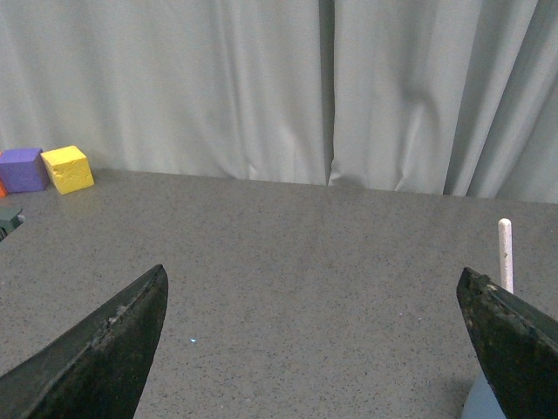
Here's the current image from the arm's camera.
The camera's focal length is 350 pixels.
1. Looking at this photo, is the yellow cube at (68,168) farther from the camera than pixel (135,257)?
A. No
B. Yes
B. Yes
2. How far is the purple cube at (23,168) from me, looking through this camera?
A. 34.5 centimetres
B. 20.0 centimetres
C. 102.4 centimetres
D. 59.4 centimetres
D. 59.4 centimetres
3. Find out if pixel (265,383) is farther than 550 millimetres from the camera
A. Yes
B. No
B. No
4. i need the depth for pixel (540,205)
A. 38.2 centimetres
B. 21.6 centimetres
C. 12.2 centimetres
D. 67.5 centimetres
D. 67.5 centimetres
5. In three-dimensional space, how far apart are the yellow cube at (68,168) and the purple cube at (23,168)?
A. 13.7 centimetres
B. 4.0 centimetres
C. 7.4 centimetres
C. 7.4 centimetres
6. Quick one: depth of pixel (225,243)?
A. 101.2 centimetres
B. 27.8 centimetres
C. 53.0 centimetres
C. 53.0 centimetres
